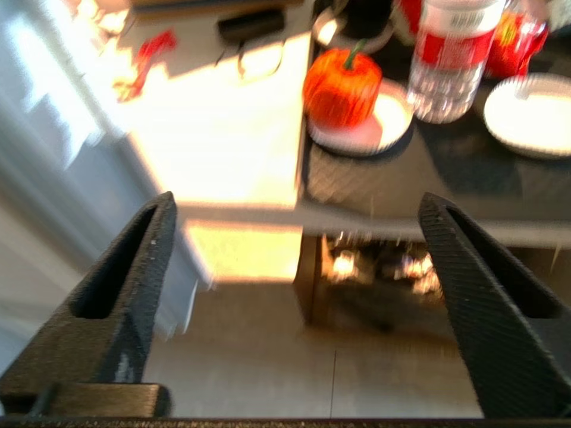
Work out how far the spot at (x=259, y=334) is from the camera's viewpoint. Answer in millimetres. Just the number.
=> 1176
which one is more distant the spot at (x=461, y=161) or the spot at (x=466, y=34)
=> spot at (x=461, y=161)
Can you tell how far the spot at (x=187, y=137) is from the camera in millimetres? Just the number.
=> 468
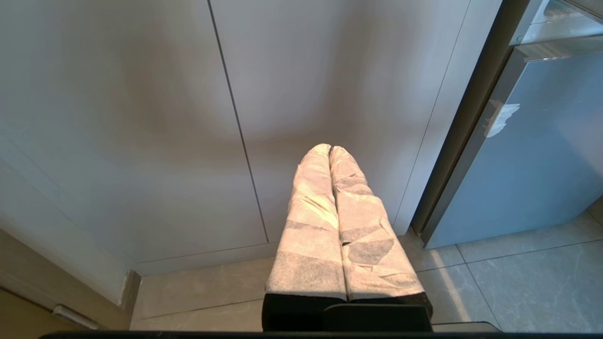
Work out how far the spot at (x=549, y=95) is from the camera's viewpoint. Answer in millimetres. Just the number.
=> 657
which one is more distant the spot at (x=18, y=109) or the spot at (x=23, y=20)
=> spot at (x=18, y=109)
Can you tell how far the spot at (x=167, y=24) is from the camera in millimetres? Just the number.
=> 498
